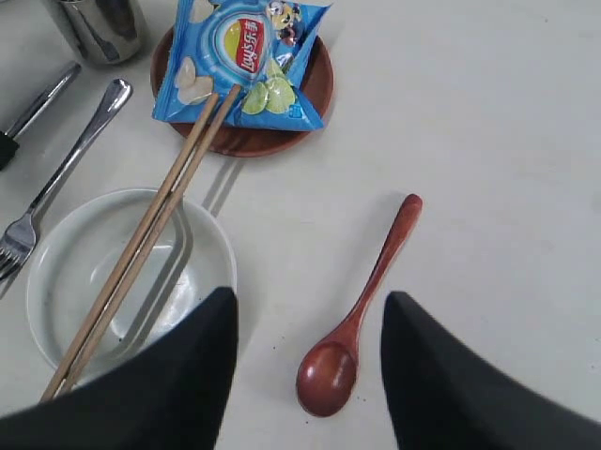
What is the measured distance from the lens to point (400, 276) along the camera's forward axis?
357 mm

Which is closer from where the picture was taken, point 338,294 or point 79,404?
point 79,404

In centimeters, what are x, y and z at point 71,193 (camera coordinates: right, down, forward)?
(-17.8, -1.0, 36.4)

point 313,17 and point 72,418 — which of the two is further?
point 313,17

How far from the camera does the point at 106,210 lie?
0.32 m

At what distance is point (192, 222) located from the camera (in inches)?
12.66

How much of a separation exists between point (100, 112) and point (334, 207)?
0.21 m

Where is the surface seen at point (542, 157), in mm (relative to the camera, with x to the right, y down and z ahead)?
(206, -41, 397)

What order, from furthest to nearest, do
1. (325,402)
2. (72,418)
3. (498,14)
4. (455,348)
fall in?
(498,14)
(325,402)
(455,348)
(72,418)

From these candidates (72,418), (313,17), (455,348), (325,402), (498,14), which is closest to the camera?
(72,418)

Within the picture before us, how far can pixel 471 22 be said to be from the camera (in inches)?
17.23

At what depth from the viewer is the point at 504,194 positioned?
0.38 meters

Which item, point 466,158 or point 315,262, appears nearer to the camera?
point 315,262

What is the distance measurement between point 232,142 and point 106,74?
0.428 feet

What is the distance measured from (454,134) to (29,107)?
356mm

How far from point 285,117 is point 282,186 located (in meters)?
0.06

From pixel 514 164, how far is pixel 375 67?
0.15 metres

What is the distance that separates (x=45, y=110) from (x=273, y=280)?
236mm

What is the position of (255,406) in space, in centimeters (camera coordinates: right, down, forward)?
(-3.1, 13.9, 32.4)

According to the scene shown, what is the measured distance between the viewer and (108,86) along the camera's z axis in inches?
15.55

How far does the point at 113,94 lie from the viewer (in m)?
0.39

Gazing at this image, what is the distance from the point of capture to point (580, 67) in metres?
0.43

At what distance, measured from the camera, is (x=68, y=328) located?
30.5 centimetres
